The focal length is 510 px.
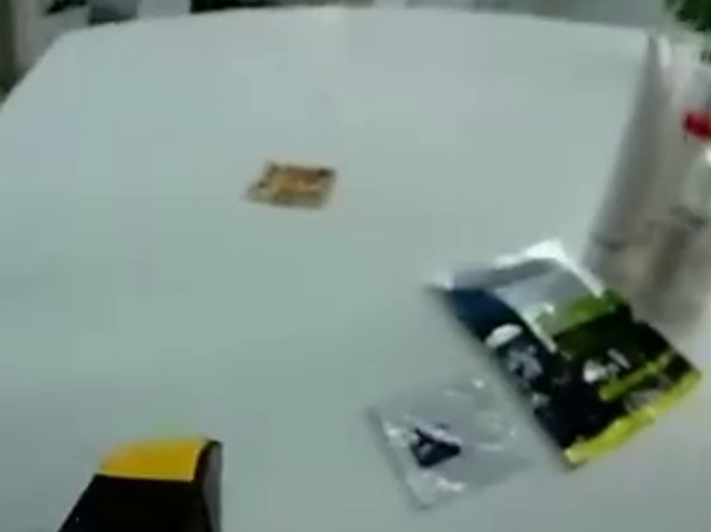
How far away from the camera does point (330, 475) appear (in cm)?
23.1

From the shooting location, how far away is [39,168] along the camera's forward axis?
44.3 centimetres

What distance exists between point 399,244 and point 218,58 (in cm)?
51.8

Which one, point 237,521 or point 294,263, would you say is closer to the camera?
point 237,521

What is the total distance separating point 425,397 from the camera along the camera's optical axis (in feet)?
0.877

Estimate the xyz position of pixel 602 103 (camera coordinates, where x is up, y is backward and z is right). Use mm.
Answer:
(241, -663, 362)

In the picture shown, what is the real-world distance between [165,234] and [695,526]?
1.284 ft

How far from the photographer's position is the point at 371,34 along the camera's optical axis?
0.868 metres

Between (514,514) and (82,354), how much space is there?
0.836 feet

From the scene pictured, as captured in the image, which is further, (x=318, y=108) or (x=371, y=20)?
(x=371, y=20)

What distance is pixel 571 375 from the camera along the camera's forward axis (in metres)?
0.273

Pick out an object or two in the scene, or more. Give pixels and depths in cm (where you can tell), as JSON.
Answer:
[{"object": "dark sachet pack", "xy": [573, 349], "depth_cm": 28.7}, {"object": "small gold packet", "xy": [292, 184], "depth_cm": 43.3}, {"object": "small clear sachet", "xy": [440, 440]}]

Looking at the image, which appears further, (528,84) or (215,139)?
(528,84)

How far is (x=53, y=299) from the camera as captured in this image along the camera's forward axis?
1.014 feet

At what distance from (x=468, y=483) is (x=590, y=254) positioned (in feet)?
0.666

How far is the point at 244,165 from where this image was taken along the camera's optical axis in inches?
17.97

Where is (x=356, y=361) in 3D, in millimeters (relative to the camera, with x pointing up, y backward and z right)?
(-54, -288, 0)

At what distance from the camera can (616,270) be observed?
33.1 centimetres
